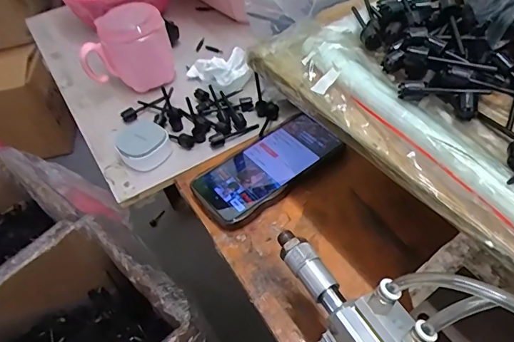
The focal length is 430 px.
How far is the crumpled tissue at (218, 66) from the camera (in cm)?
57.1
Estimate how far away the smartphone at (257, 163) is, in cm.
46.5
